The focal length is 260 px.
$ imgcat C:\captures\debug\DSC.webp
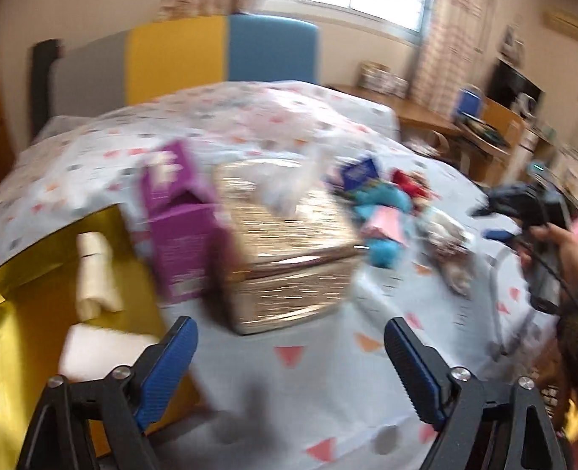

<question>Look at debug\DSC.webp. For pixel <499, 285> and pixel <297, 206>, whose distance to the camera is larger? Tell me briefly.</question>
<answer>Pixel <499, 285> is deeper.</answer>
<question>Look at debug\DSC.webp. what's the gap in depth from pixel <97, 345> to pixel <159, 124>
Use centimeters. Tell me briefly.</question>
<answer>45.2 cm.</answer>
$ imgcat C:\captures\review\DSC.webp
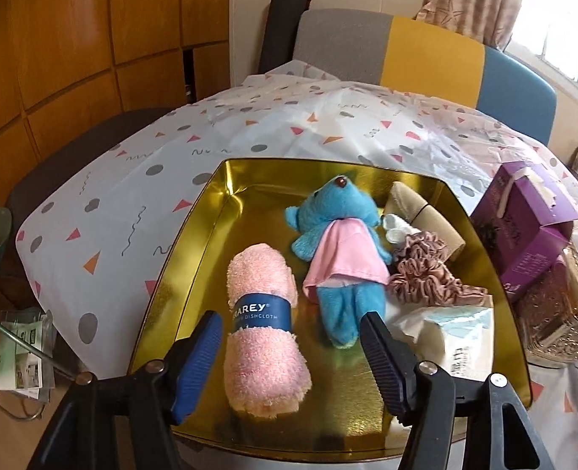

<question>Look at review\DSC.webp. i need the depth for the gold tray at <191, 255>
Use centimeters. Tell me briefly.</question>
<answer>Around 21.9 cm.</answer>
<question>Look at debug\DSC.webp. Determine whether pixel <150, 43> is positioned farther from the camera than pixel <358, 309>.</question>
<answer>yes</answer>
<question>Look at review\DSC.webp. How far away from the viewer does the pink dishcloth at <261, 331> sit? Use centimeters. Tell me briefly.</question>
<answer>It's 15.4 cm away.</answer>
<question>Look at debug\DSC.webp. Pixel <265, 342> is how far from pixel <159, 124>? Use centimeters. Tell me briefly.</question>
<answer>Just about 67.2 cm.</answer>
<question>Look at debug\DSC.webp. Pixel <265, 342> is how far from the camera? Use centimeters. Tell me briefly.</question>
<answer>It's roughly 23.5 cm from the lens.</answer>
